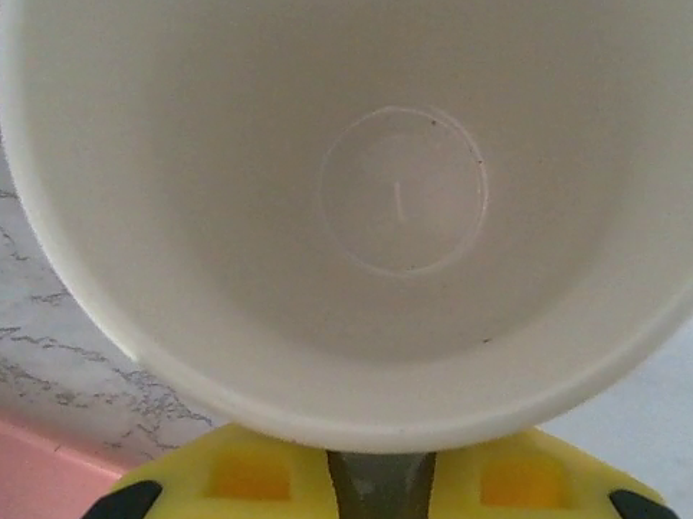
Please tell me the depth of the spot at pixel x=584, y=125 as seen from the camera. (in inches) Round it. 3 inches or so.
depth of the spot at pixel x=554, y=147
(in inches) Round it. Its depth is about 4 inches.
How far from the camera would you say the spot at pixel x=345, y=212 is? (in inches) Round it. Close to 5 inches.
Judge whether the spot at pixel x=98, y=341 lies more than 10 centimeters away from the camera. yes
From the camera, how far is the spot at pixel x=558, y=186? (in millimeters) Maybe 93 millimeters.
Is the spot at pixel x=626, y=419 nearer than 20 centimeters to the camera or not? yes
